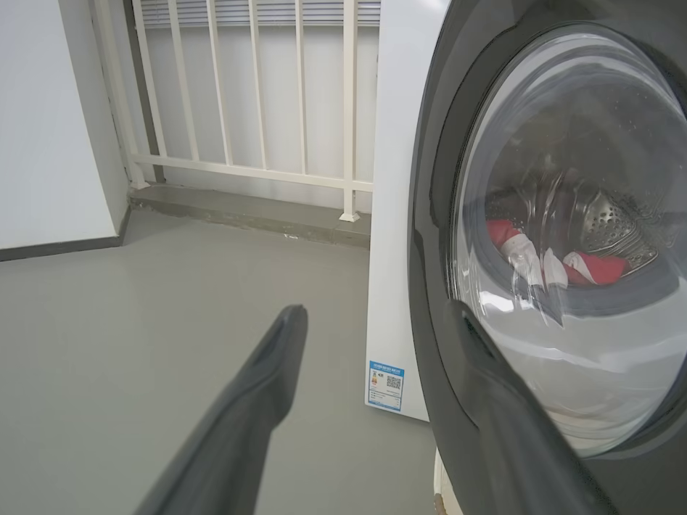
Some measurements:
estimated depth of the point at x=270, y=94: 1.14 metres
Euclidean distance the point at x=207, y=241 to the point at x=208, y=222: 0.17 metres
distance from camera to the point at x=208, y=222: 1.35 metres
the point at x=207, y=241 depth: 1.21 metres
